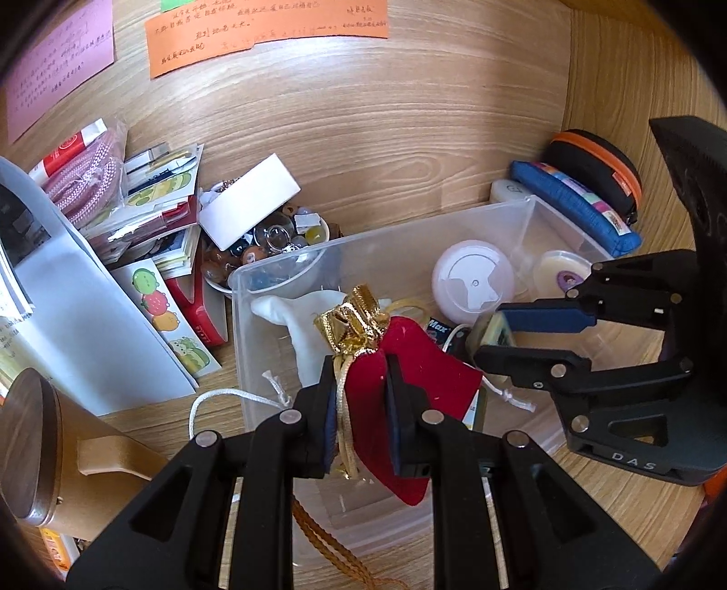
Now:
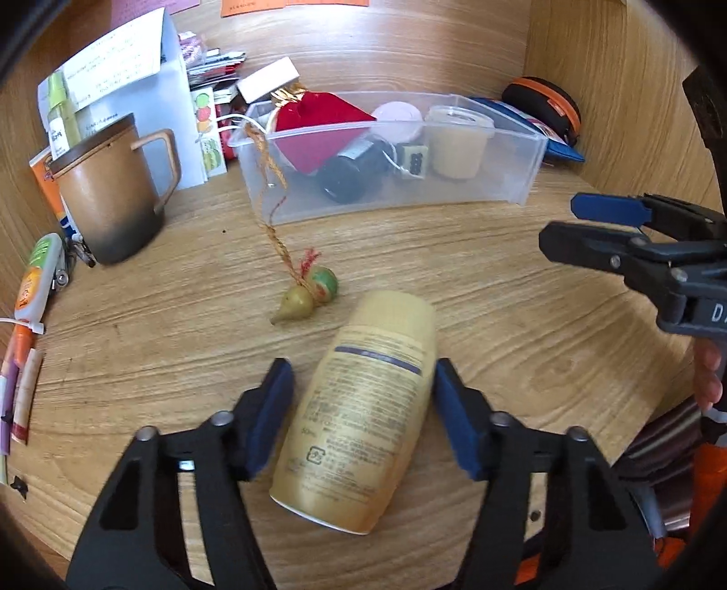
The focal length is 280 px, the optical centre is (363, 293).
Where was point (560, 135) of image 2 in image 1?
[624, 221]
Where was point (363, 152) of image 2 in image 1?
hidden
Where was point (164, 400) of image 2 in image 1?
out of view
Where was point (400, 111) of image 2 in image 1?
[484, 263]
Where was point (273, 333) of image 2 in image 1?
out of view
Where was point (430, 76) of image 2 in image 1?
[473, 140]
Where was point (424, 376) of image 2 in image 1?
out of view
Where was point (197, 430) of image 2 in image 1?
on the gripper
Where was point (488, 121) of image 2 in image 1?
hidden
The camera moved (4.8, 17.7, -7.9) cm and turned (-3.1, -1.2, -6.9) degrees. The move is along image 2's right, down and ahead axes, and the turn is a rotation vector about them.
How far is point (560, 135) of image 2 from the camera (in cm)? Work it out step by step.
In image 1: (624, 221)
Lens distortion: too large to triangulate
Estimated depth ~ 30.0 cm
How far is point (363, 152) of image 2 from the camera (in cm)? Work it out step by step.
In image 1: hidden, so can't triangulate
Estimated depth ~ 17.2 cm
